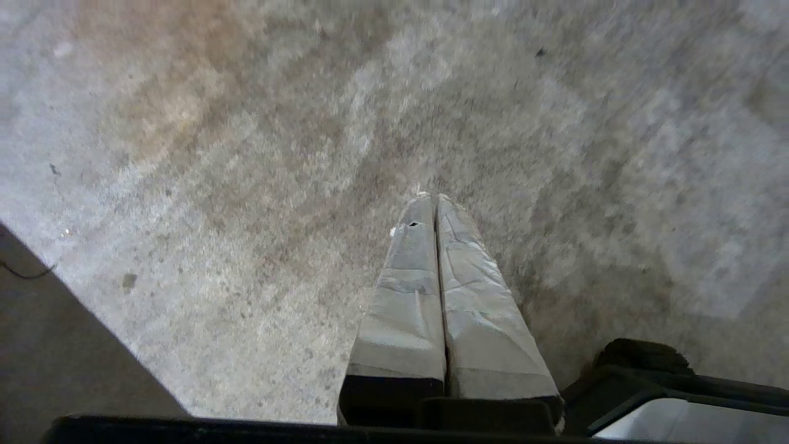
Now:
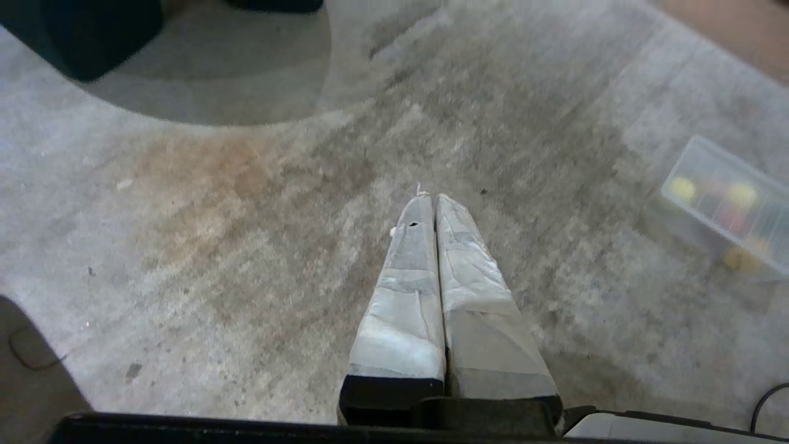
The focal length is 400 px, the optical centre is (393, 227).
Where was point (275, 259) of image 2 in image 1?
[268, 152]
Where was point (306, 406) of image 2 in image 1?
[317, 320]
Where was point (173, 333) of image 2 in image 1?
[163, 242]
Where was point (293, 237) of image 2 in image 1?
[288, 122]
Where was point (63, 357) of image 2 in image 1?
[52, 266]
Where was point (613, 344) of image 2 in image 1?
[677, 257]
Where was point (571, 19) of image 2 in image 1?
out of view
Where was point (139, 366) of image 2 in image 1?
[134, 276]
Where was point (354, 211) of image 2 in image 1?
[364, 85]
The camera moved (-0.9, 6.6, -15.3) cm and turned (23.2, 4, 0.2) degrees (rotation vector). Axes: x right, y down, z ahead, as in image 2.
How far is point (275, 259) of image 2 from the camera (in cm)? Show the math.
Same point in image 1: (268, 152)
Lens distortion: small
Corrected for the turn = (268, 152) rotated by (-23.2, -4, -0.2) degrees = (235, 317)
Shift in y = 317 − 259 = 58 px
Pixels from centre = 317 − 227 = 90 px
Depth = (focal length × move down − pixels from centre × move ahead) / shift = (400 × 6.6 − 90 × (-15.3)) / 58 = (2640 − (-1377)) / 58 = 4017 / 58 = 69.3 cm
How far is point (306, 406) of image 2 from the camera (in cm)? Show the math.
Same point in image 1: (317, 320)
Lens distortion: small
Corrected for the turn = (317, 320) rotated by (-23.2, -4, -0.2) degrees = (269, 525)
Shift in y = 525 − 406 = 119 px
Pixels from centre = 525 − 227 = 298 px
Depth = (focal length × move down − pixels from centre × move ahead) / shift = (400 × 6.6 − 298 × (-15.3)) / 119 = (2640 − (-4559.4)) / 119 = 7199.4 / 119 = 60.5 cm
